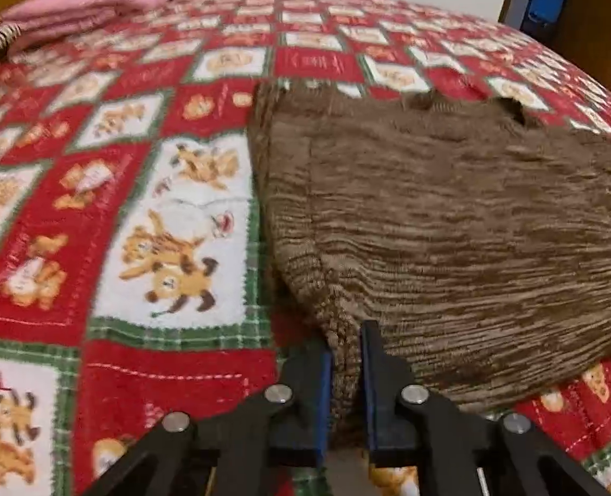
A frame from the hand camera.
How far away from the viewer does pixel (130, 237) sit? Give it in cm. Approximately 16.0 cm.
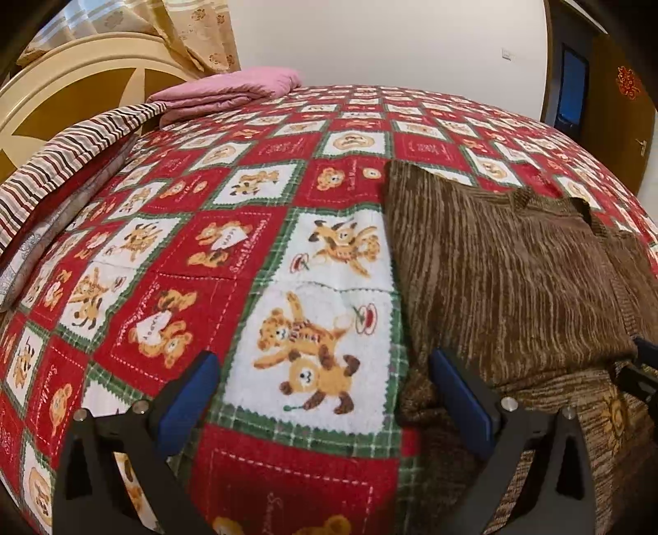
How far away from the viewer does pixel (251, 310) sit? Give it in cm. Approximately 13.2 cm.
